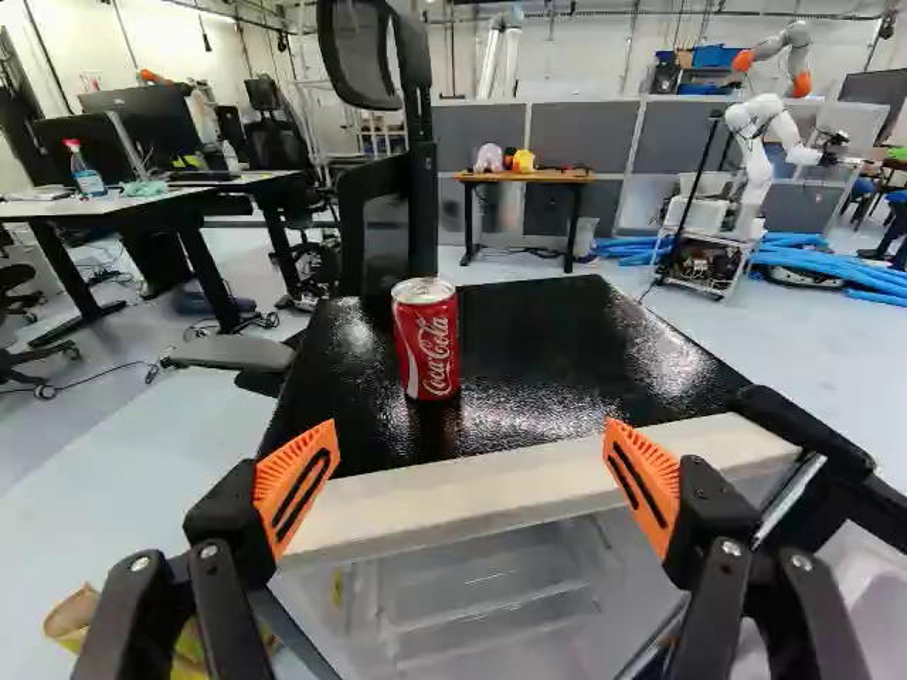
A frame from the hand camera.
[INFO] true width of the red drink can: 5.5 cm.
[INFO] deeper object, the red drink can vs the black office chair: The black office chair.
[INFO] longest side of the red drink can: 11.3 cm.
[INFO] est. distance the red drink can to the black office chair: 48.6 cm.
